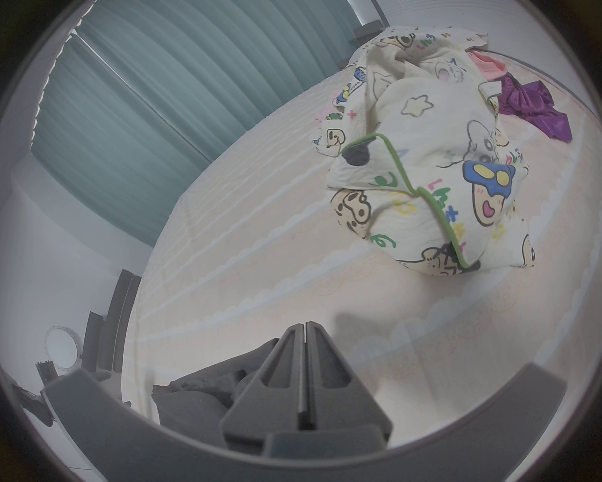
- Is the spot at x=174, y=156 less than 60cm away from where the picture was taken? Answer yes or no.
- No.
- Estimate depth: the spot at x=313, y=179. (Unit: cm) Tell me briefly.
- In camera coordinates, the spot at x=313, y=179 has a depth of 22.3cm.
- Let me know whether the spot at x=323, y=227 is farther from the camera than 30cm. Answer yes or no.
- No.
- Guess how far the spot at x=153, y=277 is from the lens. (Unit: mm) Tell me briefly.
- The spot at x=153, y=277 lies at roughly 486mm from the camera.
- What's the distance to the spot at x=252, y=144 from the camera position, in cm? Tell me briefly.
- In this image, the depth of the spot at x=252, y=144 is roughly 56.4cm.
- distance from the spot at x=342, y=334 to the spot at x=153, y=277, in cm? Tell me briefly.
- Going straight from the spot at x=342, y=334 to the spot at x=153, y=277 covers 71.2cm.
